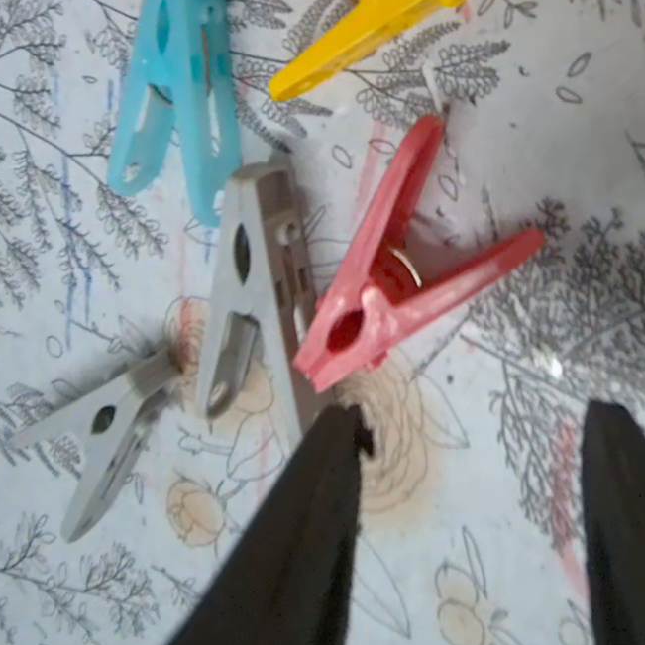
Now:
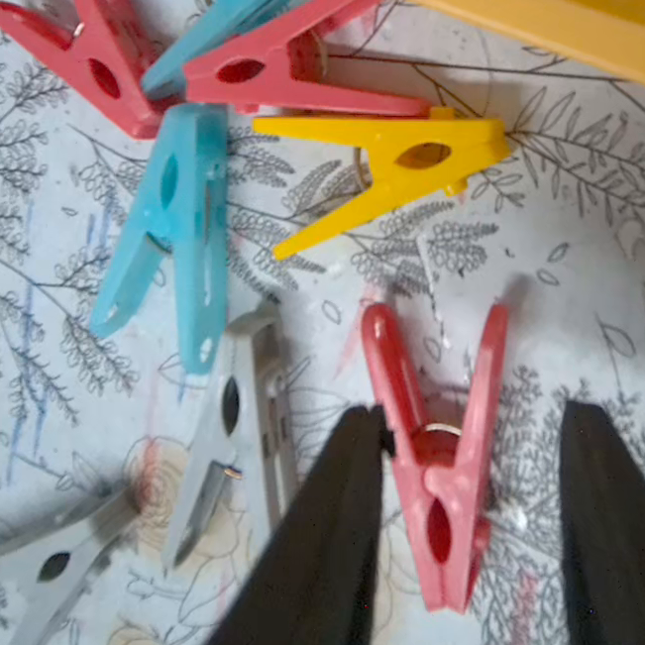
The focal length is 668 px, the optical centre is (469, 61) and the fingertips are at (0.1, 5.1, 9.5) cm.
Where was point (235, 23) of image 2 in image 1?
out of view
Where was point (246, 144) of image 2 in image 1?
out of view
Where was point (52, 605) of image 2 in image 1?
[106, 455]
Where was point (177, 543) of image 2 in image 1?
[210, 396]
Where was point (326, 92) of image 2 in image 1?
out of view
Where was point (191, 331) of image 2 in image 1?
[199, 180]
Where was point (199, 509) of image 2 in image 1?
[228, 364]
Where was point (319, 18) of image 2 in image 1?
out of view
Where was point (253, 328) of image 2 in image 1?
[258, 174]
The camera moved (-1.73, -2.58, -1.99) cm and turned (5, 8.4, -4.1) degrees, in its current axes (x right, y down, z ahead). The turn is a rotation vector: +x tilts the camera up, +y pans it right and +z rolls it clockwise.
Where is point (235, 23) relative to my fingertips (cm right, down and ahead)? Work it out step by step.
Match in image 1: out of view, so can't triangulate
Depth by eye ≈ 15.0 cm
Right of the camera = (x − centre x) × depth ÷ focal length = (235 − 469) × 15.0 ÷ 668 = -5.3 cm
Down from the camera = (y − centre y) × depth ÷ focal length = (23 − 61) × 15.0 ÷ 668 = -0.9 cm
Offset = (right, down, depth) − fingertips = (-5.3, -0.9, 15.0) − (0.1, 5.1, 9.5) = (-5.4, -6.0, 5.5) cm
Between the fingers? no
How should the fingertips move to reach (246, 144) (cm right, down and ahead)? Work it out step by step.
Match in image 1: out of view, so can't triangulate
Depth by eye ≈ 16.1 cm
Right of the camera = (x − centre x) × depth ÷ focal length = (246 − 469) × 16.1 ÷ 668 = -5.4 cm
Down from the camera = (y − centre y) × depth ÷ focal length = (144 − 61) × 16.1 ÷ 668 = 2.0 cm
Offset = (right, down, depth) − fingertips = (-5.4, 2.0, 16.1) − (0.1, 5.1, 9.5) = (-5.5, -3.1, 6.6) cm
Between the fingers? no
